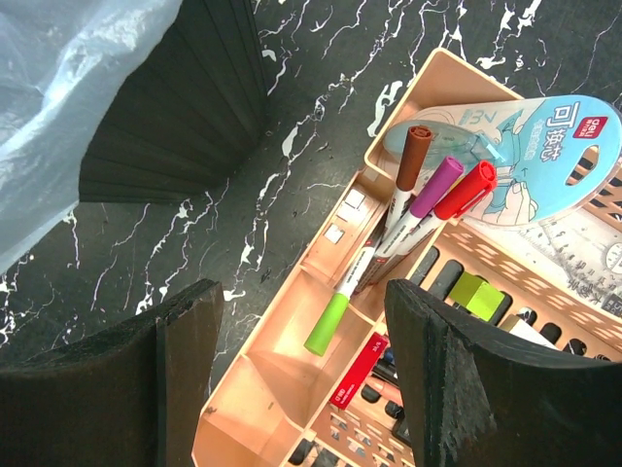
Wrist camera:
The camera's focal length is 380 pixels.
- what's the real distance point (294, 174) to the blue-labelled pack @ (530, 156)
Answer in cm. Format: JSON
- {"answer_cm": 17.9}
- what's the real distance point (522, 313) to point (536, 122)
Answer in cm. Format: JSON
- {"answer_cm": 17.2}
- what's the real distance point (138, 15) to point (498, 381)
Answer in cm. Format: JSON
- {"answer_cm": 8.9}
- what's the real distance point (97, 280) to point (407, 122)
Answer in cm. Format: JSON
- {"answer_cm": 28.9}
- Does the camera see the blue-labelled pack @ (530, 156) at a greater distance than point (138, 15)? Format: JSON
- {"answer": true}
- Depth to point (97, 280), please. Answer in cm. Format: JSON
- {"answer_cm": 33.3}
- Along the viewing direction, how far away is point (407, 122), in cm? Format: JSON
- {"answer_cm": 27.2}
